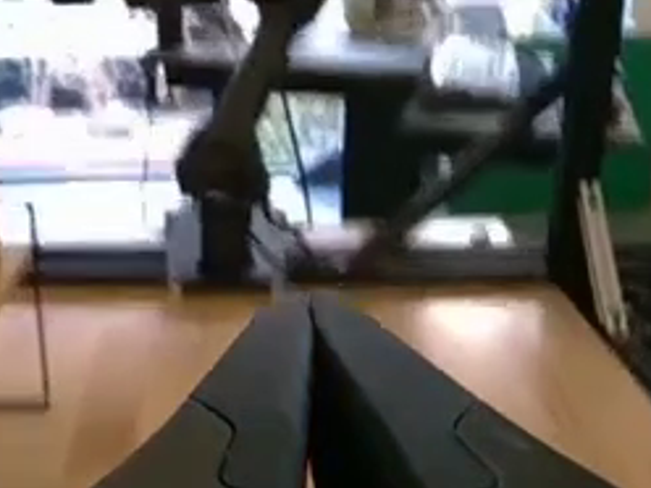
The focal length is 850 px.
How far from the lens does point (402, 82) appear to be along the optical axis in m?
1.315

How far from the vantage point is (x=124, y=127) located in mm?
3382

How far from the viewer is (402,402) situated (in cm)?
7.6

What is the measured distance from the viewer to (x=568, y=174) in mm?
908

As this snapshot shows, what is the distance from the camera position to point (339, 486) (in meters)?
0.087

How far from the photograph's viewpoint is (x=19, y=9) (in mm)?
3192

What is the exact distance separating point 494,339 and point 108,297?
388mm

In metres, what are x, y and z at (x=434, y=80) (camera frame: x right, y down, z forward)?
(0.173, -0.270, 1.407)

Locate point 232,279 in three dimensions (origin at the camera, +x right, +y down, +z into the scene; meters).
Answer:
(-0.102, 0.037, 0.907)

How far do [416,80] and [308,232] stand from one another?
0.412 meters

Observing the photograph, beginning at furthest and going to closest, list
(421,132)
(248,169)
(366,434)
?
(421,132), (248,169), (366,434)

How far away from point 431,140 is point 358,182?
0.133 metres

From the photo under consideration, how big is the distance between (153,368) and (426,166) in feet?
2.352

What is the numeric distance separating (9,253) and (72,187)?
9.664ft

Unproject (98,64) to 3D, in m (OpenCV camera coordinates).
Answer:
(-0.917, -0.723, 3.298)

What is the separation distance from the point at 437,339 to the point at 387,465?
770mm

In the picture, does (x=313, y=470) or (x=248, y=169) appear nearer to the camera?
(x=313, y=470)

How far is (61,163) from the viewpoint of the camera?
339.9cm

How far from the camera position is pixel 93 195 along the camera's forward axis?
133.42 inches

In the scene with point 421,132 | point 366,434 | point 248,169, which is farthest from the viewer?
point 421,132

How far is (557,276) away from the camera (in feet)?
3.124

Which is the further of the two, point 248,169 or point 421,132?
point 421,132
